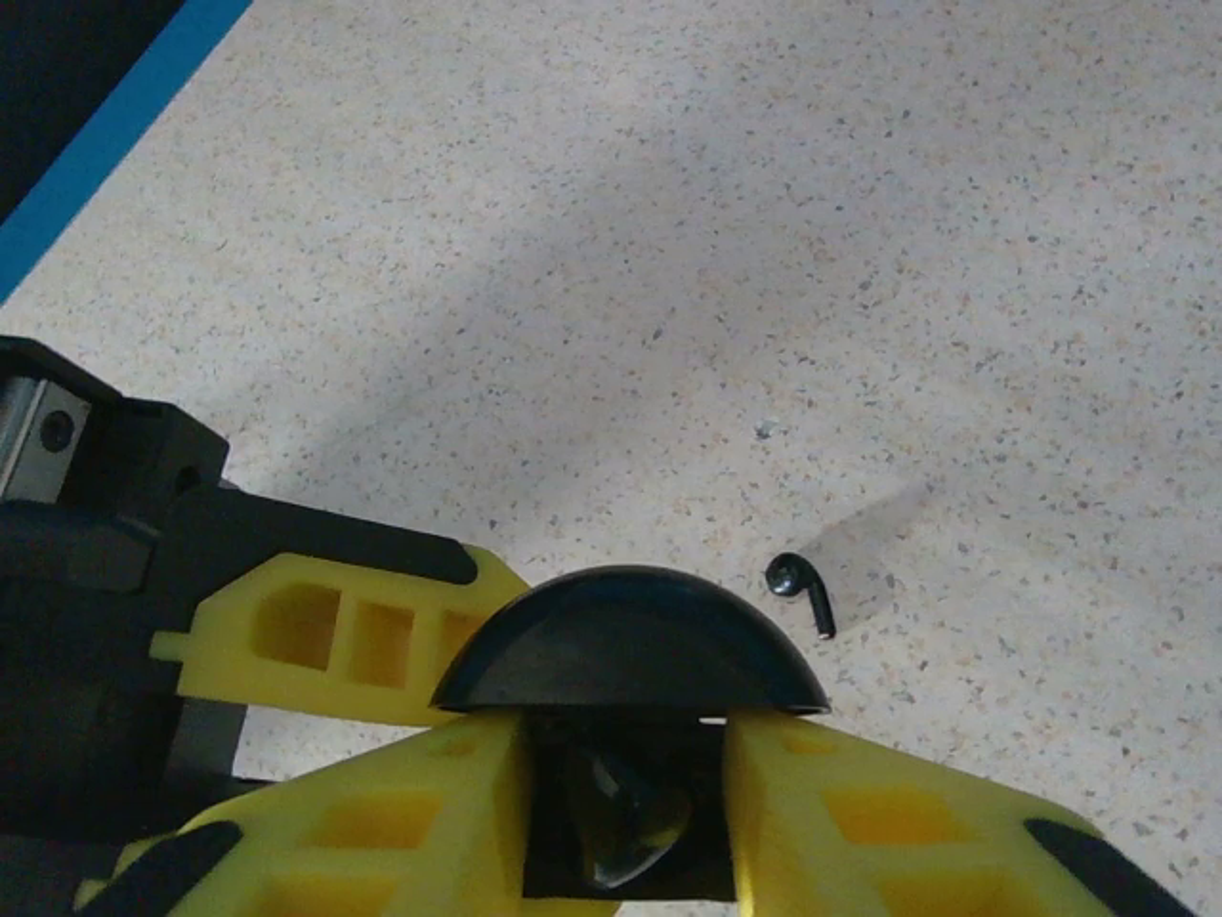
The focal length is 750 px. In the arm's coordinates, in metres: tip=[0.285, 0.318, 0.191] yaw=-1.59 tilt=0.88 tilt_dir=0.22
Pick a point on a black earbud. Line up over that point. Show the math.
Black earbud: pixel (791, 574)
Where the gripper would land: (624, 744)
Gap right in the picture ≈ 0.012 m
Gap up in the picture ≈ 0.060 m
Picture right, in the arm's axes = (cos(yaw), sin(yaw)) = (cos(-1.59), sin(-1.59)) = (-0.019, -1.000)
Picture up, in the arm's axes = (-sin(yaw), cos(yaw)) = (1.000, -0.019)
Move = gap right × picture right + gap up × picture up = 0.012 × (-0.019, -1.000) + 0.060 × (1.000, -0.019) = (0.060, -0.013) m
New position = tip + move = (0.285, 0.318) + (0.060, -0.013) = (0.345, 0.305) m
Length of the move = √(0.060² + (-0.013)²) = 0.061 m
Lined up already (within 0.02 m)? 0.061 ≥ 0.02, so no
